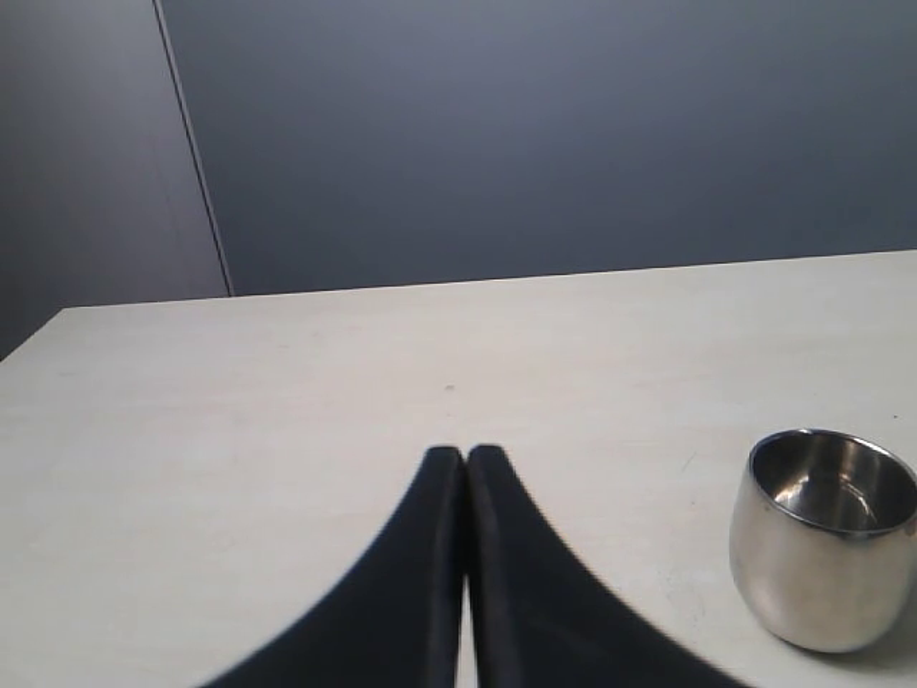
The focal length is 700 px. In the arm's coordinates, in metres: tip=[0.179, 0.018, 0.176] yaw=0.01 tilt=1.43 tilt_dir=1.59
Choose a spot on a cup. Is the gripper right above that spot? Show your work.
Cup: pixel (828, 539)
Going straight down, the gripper lands: below the image
Error right in the image ≈ 0.148 m
Error up in the image ≈ 0.127 m
Image right, in the arm's axes = (cos(yaw), sin(yaw)) = (cos(0.01), sin(0.01)) = (1.000, 0.010)
Image up, in the arm's axes = (-sin(yaw), cos(yaw)) = (-0.010, 1.000)
Move = error right × image right + error up × image up = 0.148 × (1.000, 0.010) + 0.127 × (-0.010, 1.000) = (0.147, 0.128) m
Target = tip + move = (0.179, 0.018) + (0.147, 0.128) = (0.326, 0.146) m
Length of the move = √(0.147² + 0.128²) = 0.195 m
Lined up (within 0.02 m)? 0.195 ≥ 0.02, so no
